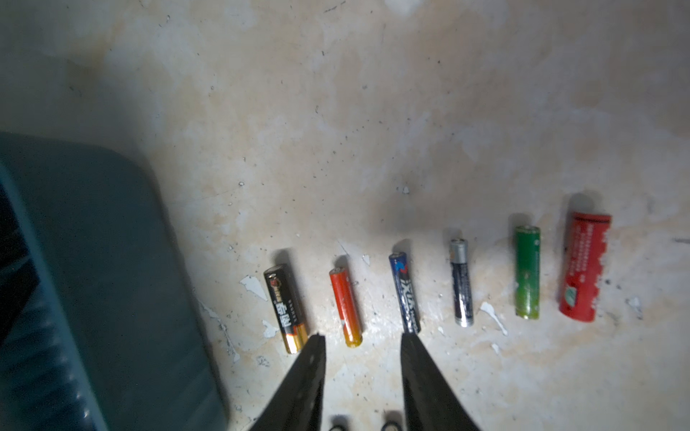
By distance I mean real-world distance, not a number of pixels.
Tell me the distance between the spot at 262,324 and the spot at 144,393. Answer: I get 6.2 centimetres.
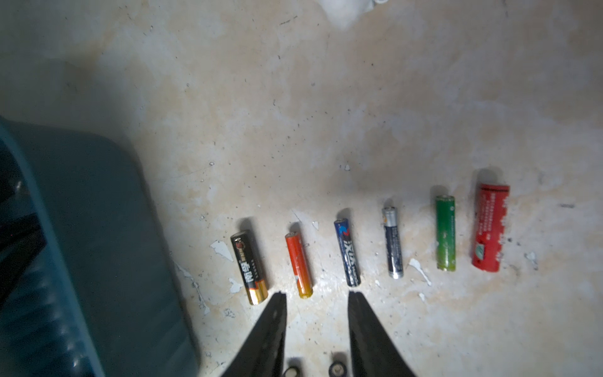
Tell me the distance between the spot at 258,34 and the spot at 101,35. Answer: I get 12.9 centimetres.
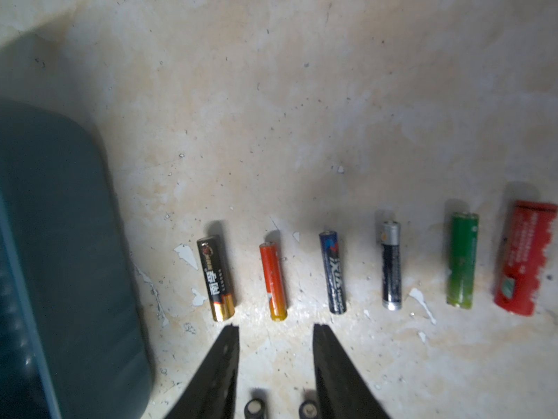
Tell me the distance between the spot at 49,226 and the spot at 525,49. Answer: I get 24.0 centimetres.
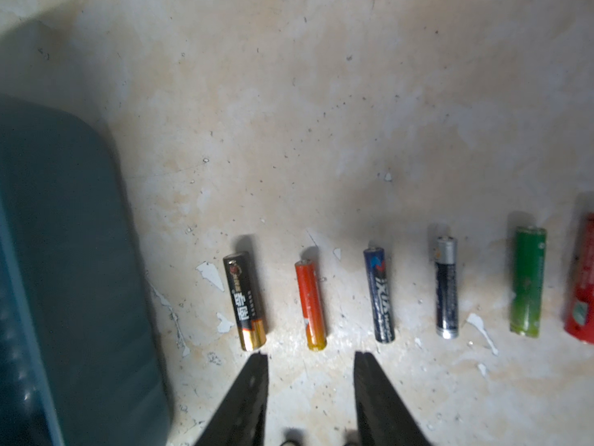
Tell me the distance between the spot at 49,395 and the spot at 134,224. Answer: I get 9.0 centimetres.
